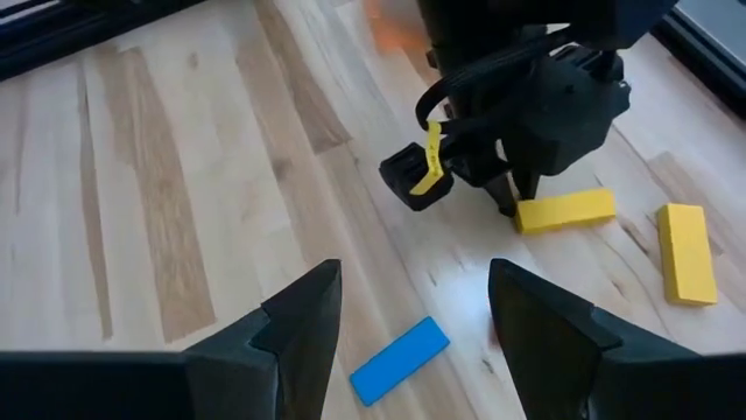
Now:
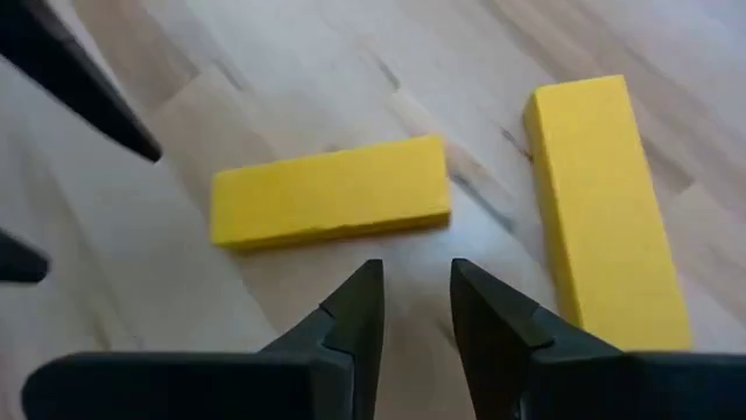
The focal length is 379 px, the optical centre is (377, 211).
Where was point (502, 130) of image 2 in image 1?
[646, 215]
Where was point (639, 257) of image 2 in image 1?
[701, 271]
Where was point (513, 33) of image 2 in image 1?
[655, 177]
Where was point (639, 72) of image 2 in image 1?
[706, 207]
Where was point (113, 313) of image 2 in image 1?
[461, 249]
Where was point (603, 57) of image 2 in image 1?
[692, 197]
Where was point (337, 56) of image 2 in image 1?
[574, 166]
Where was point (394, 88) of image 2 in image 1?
[600, 186]
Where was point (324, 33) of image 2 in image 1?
hidden
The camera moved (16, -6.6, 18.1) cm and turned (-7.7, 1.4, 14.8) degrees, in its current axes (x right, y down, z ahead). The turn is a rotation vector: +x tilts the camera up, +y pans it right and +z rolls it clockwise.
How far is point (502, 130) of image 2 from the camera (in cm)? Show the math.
Same point in image 1: (646, 215)
Lens distortion: small
Corrected for the turn = (646, 215) rotated by (7.7, -1.4, -14.8) degrees = (623, 97)
Parallax in x = 623 - 502 = 121 px
Pixels from centre = 623 - 377 = 246 px
Depth = (focal length * move right - pixels from centre * move ahead) / parallax = (379 * 16 - 246 * 18.1) / 121 = (6064 - 4452.6) / 121 = 1611.4 / 121 = 13.3 cm
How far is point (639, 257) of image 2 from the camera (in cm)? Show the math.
Same point in image 1: (701, 271)
Lens distortion: small
Corrected for the turn = (701, 271) rotated by (7.7, -1.4, -14.8) degrees = (684, 138)
Parallax in y = 138 - 257 = -119 px
Pixels from centre = 138 - 211 = -73 px
Depth = (focal length * move down - pixels from centre * move ahead) / parallax = (379 * (-6.6) - (-73) * 18.1) / (-119) = (-2501.4 - (-1321.3)) / (-119) = -1180.1 / (-119) = 9.9 cm
